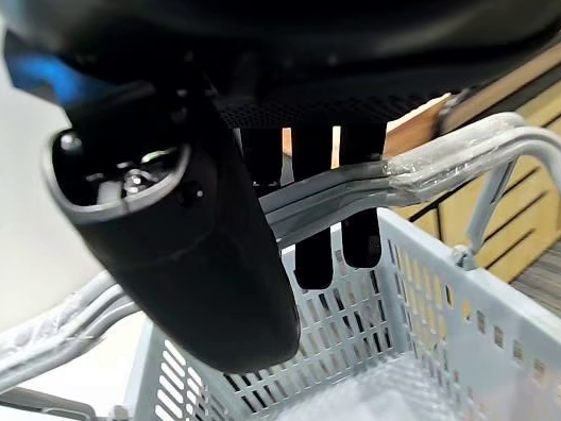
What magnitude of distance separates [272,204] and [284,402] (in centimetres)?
36.9

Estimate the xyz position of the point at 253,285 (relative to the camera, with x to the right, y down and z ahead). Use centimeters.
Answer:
(-0.5, 1.5, 6.2)

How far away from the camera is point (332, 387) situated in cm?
38.1

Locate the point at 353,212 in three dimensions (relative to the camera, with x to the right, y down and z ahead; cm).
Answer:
(2.3, 0.1, 10.1)

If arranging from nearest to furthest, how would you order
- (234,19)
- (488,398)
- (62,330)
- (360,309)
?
(234,19)
(62,330)
(488,398)
(360,309)

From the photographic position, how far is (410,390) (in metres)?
0.34

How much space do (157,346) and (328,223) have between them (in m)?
0.25

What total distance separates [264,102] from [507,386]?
0.25 meters

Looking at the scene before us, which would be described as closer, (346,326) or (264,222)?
(264,222)

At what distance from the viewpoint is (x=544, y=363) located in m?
0.17

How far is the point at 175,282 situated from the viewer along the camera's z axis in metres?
0.06

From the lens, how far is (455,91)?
6.4 cm

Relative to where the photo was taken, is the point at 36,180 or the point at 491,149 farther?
the point at 36,180

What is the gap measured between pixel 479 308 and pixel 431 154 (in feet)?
0.50

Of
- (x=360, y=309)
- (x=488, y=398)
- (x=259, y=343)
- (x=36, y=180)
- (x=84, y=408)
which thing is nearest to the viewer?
(x=259, y=343)

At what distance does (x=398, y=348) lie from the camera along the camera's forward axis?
377mm

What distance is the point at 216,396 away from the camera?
0.34 m

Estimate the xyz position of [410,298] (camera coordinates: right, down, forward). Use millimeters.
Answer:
(131, 88, 316)

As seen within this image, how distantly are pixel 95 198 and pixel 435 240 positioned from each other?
0.870 ft

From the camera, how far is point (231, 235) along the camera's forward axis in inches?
2.22

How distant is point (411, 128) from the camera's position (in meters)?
0.49

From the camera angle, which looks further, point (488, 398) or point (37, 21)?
point (488, 398)

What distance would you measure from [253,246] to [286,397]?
0.39 metres
